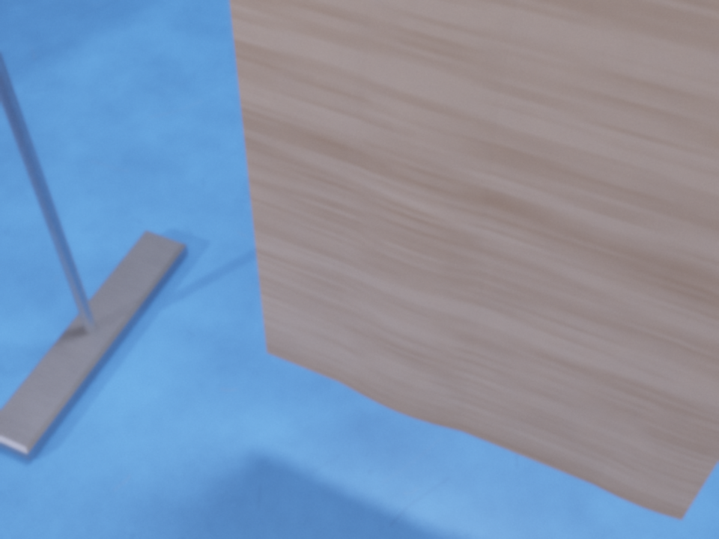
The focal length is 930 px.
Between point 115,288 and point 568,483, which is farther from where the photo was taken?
point 115,288

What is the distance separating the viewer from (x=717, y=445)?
34.8cm

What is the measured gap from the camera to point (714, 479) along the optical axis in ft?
1.605

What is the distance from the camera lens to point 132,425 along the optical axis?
19.96 inches

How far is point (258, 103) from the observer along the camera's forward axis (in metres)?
0.326

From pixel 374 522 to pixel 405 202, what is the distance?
21.1 cm

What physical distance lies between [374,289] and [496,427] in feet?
0.290

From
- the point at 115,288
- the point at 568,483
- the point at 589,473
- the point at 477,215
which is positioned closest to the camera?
the point at 477,215

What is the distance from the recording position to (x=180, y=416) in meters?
0.511

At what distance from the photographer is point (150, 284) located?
1.821 ft

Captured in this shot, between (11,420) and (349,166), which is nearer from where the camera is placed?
(349,166)

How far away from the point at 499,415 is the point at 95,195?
0.342 meters

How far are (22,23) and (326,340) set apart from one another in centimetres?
47.1

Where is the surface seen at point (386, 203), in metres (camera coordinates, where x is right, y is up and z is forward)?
(0.010, 0.023, 0.332)

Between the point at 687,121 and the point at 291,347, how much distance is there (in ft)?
0.745

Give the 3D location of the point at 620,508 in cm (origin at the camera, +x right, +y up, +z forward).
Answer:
(13.4, -12.3, 47.8)

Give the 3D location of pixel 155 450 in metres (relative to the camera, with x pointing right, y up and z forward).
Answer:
(-0.109, -0.097, 0.497)

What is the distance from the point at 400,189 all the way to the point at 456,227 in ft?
0.079

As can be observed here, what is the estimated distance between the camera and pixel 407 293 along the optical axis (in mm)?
362

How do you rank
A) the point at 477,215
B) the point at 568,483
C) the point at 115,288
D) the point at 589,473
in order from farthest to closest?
the point at 115,288
the point at 568,483
the point at 589,473
the point at 477,215

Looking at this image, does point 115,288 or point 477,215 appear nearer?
point 477,215

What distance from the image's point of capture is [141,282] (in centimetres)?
55.6

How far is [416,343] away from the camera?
1.253 ft
